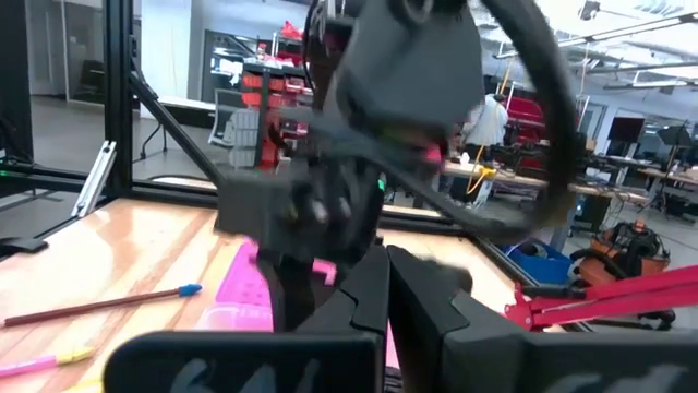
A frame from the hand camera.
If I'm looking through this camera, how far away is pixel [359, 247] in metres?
The depth is 0.22m.

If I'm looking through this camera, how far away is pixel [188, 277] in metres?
The depth is 0.45m.

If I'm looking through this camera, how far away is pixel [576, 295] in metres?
The depth is 0.29m.

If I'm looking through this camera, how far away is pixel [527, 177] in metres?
The depth is 2.46m.

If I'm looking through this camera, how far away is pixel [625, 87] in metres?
The depth is 4.21m.

